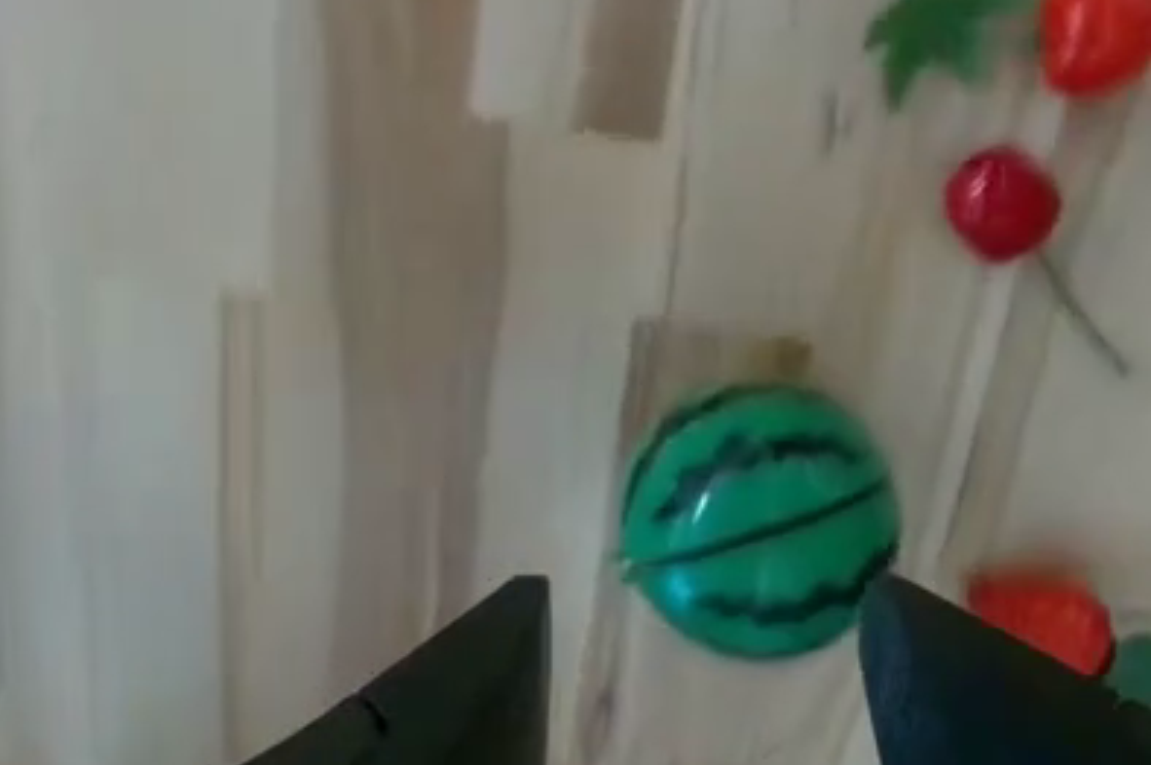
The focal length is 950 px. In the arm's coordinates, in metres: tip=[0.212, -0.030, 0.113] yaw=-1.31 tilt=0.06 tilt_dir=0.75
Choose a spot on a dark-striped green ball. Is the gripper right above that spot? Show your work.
Dark-striped green ball: at (761, 521)
Spot straight below the gripper: (701, 427)
Gap right in the picture ≈ 0.012 m
Gap up in the picture ≈ -0.018 m
Picture right, in the arm's axes = (cos(yaw), sin(yaw)) = (cos(-1.31), sin(-1.31)) = (0.258, -0.966)
Picture up, in the arm's axes = (-sin(yaw), cos(yaw)) = (0.966, 0.258)
Move = gap right × picture right + gap up × picture up = 0.012 × (0.258, -0.966) + (-0.018) × (0.966, 0.258) = (-0.014, -0.016) m
Goal = tip + move = (0.212, -0.030) + (-0.014, -0.016) = (0.198, -0.046) m
Distance to move = √((-0.014)² + (-0.016)²) = 0.021 m
Lined up (within 0.02 m)? 0.021 ≥ 0.02, so no
